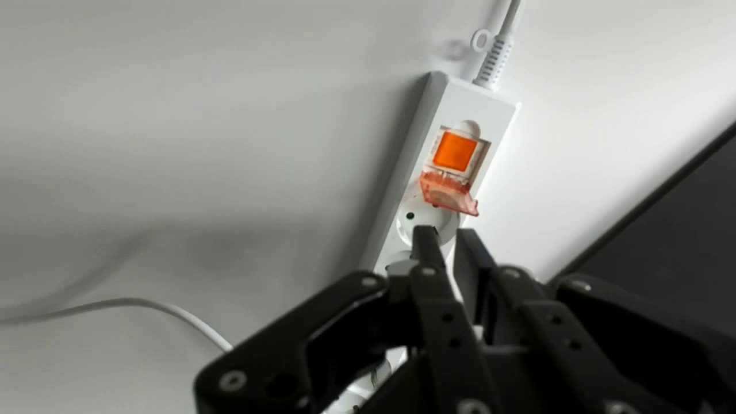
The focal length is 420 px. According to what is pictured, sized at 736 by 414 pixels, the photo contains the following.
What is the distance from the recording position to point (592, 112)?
0.282 metres

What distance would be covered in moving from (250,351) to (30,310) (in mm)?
321

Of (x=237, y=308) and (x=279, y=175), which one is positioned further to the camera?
(x=237, y=308)

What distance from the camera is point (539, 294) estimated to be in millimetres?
118

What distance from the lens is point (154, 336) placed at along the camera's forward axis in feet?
1.085

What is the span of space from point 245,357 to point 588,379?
0.067 meters

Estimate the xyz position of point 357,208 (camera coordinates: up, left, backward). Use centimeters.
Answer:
(0.1, 0.9, -29.9)

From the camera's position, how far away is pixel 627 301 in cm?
11.4

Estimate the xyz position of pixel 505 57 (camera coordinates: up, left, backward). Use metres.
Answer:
(0.091, -0.080, -0.252)

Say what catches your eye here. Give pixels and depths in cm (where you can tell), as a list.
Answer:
- bright orange switch (455, 152): 25.4 cm
- thin white cable (131, 301)
- clear reddish flip cover (448, 193)

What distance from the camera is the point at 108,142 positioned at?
27.0cm

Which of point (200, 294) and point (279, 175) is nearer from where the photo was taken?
point (279, 175)

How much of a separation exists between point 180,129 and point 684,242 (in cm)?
37.3

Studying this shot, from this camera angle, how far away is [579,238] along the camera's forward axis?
1.056 ft

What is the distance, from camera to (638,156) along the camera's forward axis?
0.297 metres

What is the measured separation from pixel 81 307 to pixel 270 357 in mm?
301

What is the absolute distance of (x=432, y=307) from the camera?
103 mm
